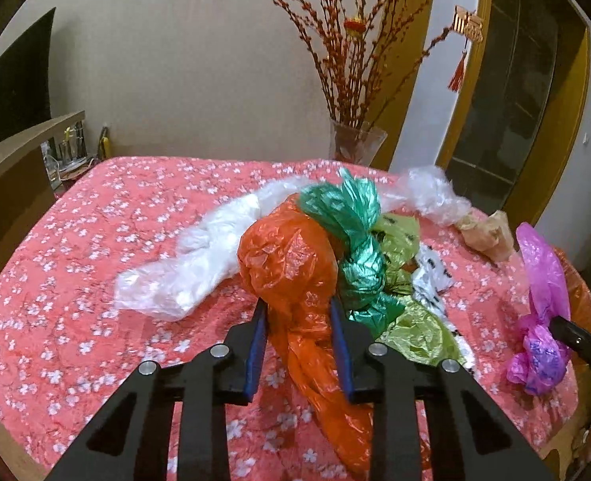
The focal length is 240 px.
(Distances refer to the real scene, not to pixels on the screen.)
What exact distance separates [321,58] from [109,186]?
68.6 cm

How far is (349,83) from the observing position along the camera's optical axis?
0.40 meters

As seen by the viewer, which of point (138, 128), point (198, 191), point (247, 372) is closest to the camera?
point (247, 372)

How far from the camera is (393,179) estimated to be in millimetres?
323

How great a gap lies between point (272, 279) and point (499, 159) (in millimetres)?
1675

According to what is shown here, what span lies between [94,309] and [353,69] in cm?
52.0

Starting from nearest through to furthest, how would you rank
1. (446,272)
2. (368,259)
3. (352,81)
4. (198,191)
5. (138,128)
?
(368,259) → (446,272) → (198,191) → (352,81) → (138,128)

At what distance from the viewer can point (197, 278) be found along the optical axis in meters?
0.14

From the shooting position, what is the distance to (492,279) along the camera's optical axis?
0.21 metres

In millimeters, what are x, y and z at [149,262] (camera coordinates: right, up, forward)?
(-116, -17, 170)

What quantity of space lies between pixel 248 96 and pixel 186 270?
0.76 metres

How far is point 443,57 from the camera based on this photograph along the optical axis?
0.55m

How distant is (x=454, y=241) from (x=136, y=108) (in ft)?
3.38

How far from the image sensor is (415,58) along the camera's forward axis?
0.56 metres

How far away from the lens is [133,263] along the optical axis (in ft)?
0.54

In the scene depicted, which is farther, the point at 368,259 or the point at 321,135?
the point at 321,135

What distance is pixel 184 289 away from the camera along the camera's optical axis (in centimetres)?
13.5

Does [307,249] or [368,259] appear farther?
[368,259]

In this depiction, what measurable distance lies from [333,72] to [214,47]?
49.2 centimetres

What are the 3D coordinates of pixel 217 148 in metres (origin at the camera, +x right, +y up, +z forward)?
(-0.287, 0.338, 0.828)

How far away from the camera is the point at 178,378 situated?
0.07m

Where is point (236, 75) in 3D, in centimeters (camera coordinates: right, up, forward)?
(-19.4, 53.9, 65.3)

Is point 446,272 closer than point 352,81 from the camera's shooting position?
Yes
